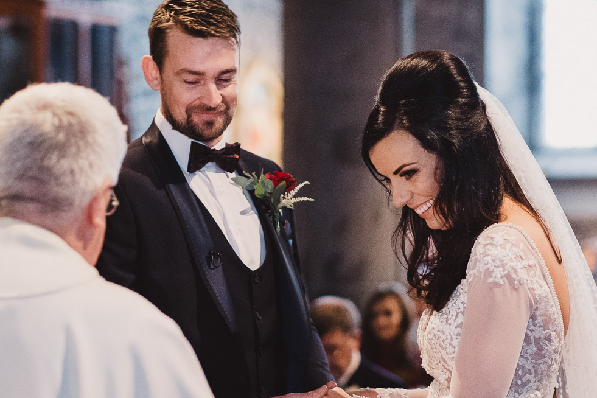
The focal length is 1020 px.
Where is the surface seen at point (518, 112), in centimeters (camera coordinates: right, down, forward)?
(367, -144, 1685)

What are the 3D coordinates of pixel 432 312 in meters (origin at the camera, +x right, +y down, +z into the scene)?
(0.35, 0.29, 2.61)

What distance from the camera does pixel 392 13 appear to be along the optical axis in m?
6.21

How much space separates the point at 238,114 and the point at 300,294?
399 inches

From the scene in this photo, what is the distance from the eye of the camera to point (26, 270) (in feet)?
5.34

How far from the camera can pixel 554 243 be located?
8.28 feet

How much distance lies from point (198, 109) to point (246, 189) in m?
0.26

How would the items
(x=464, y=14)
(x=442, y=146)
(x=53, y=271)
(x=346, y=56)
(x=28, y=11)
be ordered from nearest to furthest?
(x=53, y=271) → (x=442, y=146) → (x=346, y=56) → (x=28, y=11) → (x=464, y=14)

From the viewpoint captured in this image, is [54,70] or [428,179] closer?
[428,179]

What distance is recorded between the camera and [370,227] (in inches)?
251

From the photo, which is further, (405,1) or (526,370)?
(405,1)

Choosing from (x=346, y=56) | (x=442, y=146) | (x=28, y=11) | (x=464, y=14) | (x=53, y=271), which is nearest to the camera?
(x=53, y=271)

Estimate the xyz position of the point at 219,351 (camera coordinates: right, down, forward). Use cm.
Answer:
(-20, 38, 252)

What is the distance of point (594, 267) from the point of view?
49.1 feet

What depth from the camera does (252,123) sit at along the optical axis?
12.9 meters

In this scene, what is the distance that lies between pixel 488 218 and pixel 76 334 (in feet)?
3.93

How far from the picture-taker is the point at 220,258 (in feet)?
8.35

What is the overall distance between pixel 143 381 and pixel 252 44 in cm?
1182

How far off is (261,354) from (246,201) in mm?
421

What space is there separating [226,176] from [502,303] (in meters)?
0.85

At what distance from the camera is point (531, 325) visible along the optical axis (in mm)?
2408

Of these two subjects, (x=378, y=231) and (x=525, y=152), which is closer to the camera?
(x=525, y=152)

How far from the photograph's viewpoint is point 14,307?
161 cm
